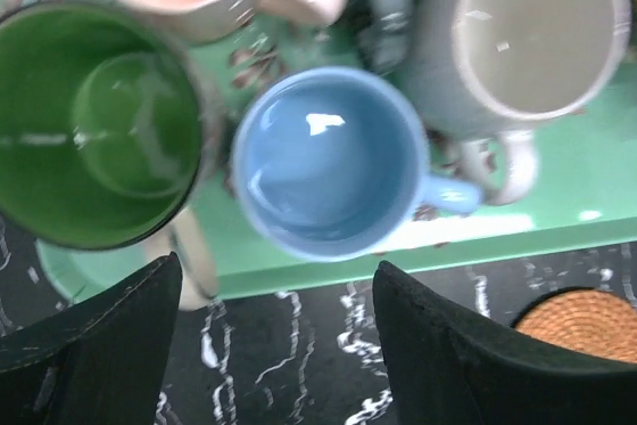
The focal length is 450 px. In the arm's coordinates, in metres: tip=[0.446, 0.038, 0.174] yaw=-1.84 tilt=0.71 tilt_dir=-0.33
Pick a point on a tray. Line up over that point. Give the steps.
Tray: pixel (589, 201)
Going straight down, the gripper lands at: (269, 227)
Gap right in the image ≈ 0.220 m
Gap up in the image ≈ 0.002 m
Image right, in the arm's axes = (cos(yaw), sin(yaw)) = (cos(-1.84), sin(-1.84)) = (-0.266, -0.964)
Image up, in the arm's axes = (-sin(yaw), cos(yaw)) = (0.964, -0.266)
Move = gap right * image right + gap up * image up = 0.220 * (-0.266, -0.964) + 0.002 * (0.964, -0.266) = (-0.057, -0.213) m
Goal = tip + move = (0.446, 0.038) + (-0.057, -0.213) = (0.389, -0.175) m
Distance to move = sqrt((-0.057)^2 + (-0.213)^2) = 0.220 m
Lined up before the move (within 0.02 m)? 0.220 >= 0.02, so no
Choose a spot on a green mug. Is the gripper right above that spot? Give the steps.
Green mug: pixel (91, 128)
Going straight down, the gripper lands at: (269, 227)
Gap right in the image ≈ -0.110 m
Gap up in the image ≈ 0.048 m
Image right, in the arm's axes = (cos(yaw), sin(yaw)) = (cos(-1.84), sin(-1.84)) = (-0.266, -0.964)
Image up, in the arm's axes = (-sin(yaw), cos(yaw)) = (0.964, -0.266)
Move = gap right * image right + gap up * image up = -0.110 * (-0.266, -0.964) + 0.048 * (0.964, -0.266) = (0.076, 0.093) m
Goal = tip + move = (0.446, 0.038) + (0.076, 0.093) = (0.522, 0.131) m
Distance to move = sqrt(0.076^2 + 0.093^2) = 0.120 m
Lined up (within 0.02 m)? 0.120 >= 0.02, so no
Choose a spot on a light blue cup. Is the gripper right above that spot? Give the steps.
Light blue cup: pixel (331, 173)
Going straight down, the gripper lands at: (269, 227)
Gap right in the image ≈ 0.040 m
Gap up in the image ≈ 0.020 m
Image right, in the arm's axes = (cos(yaw), sin(yaw)) = (cos(-1.84), sin(-1.84)) = (-0.266, -0.964)
Image up, in the arm's axes = (-sin(yaw), cos(yaw)) = (0.964, -0.266)
Move = gap right * image right + gap up * image up = 0.040 * (-0.266, -0.964) + 0.020 * (0.964, -0.266) = (0.009, -0.044) m
Goal = tip + move = (0.446, 0.038) + (0.009, -0.044) = (0.455, -0.006) m
Distance to move = sqrt(0.009^2 + (-0.044)^2) = 0.045 m
Lined up (within 0.02 m)? 0.045 >= 0.02, so no
